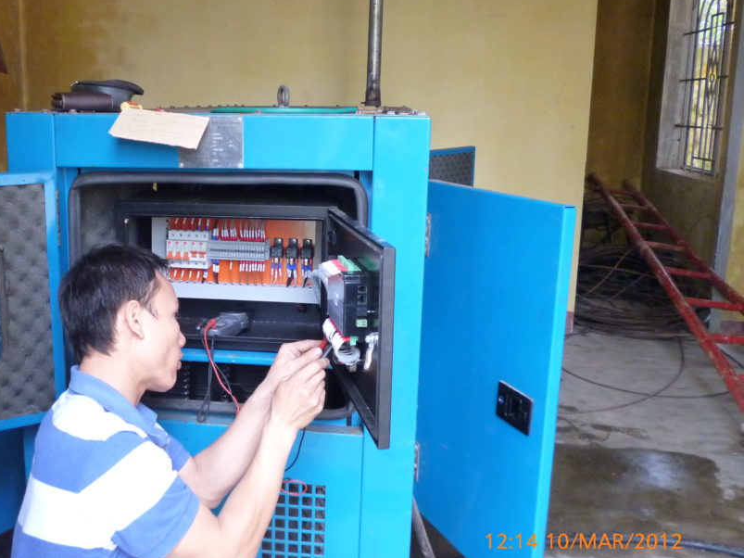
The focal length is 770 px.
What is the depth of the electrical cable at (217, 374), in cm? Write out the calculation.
Edge pixels: (229, 317), (235, 411)
True size ≈ 18.4 cm
Size in the image = √((235 - 229)² + (411 - 317)²) = 94 px
Depth = focal length × true size / size in the image = 770 × 18.4 / 94 = 150.7 cm
